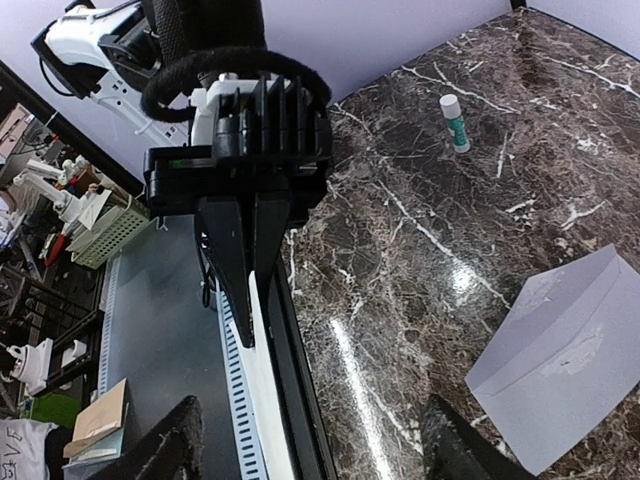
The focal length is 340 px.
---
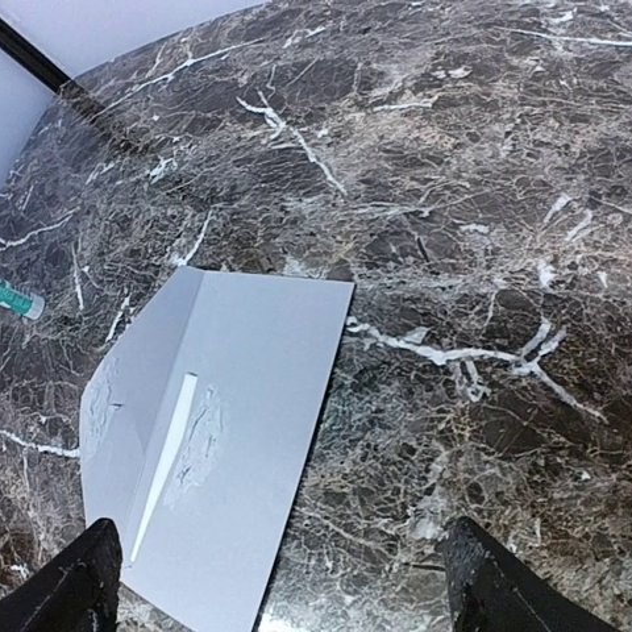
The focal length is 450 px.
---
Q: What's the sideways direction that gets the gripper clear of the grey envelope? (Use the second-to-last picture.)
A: left
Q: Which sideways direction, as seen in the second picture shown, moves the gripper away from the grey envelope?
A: right
